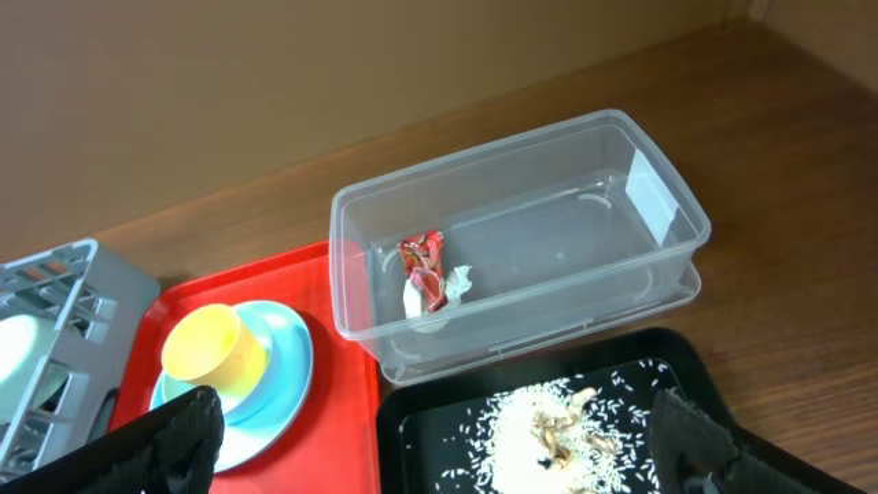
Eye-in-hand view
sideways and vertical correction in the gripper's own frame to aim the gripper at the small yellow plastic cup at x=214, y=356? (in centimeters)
It's 20.0 cm left and 18.5 cm down.
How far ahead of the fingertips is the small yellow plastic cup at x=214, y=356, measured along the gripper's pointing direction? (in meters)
Roughly 0.248 m ahead of the tips.
